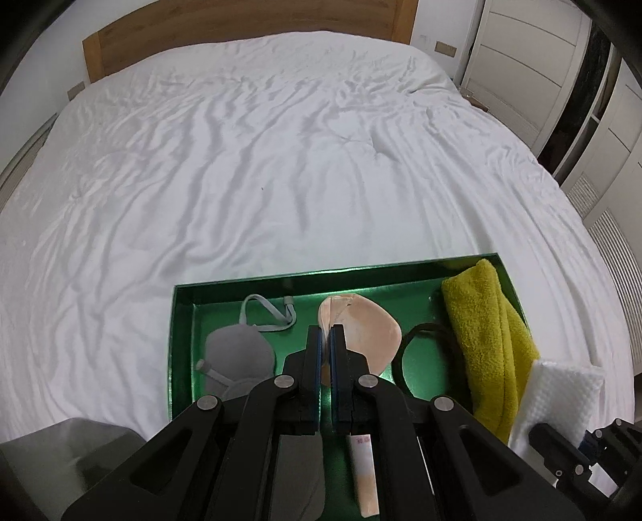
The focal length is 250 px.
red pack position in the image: No red pack in view
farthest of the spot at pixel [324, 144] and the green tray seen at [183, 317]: spot at pixel [324, 144]
